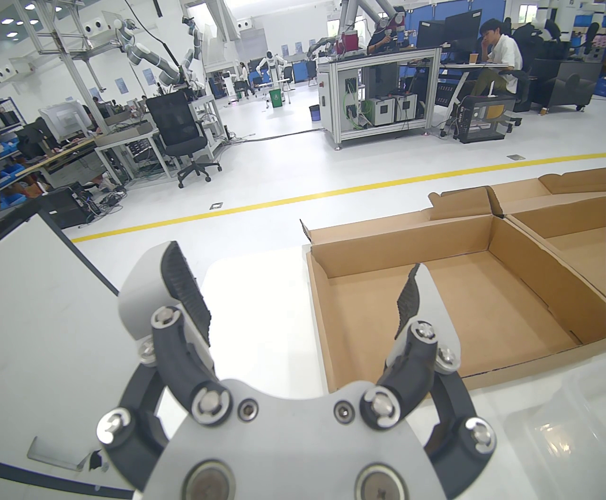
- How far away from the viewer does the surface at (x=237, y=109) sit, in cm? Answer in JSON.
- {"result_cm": 583.7}
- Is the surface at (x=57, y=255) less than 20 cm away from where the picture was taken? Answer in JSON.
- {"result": false}
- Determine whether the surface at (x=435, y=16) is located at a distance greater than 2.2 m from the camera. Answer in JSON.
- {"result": true}
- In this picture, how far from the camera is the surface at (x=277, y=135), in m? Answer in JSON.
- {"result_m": 3.833}
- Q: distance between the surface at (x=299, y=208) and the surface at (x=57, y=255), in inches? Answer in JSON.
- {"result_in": 66.5}
